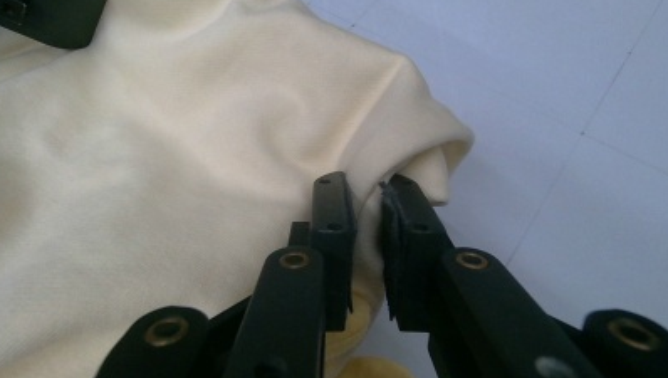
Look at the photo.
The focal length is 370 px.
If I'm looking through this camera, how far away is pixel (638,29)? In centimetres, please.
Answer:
17.1
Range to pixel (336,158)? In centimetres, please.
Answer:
10.1
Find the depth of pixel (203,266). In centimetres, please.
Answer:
9.3
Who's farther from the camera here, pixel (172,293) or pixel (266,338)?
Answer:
pixel (172,293)
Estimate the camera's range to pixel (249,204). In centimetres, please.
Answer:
10.1
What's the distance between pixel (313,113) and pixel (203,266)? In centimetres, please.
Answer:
5.2
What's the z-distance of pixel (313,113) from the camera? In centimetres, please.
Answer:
10.8
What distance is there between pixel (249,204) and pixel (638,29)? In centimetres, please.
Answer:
19.7
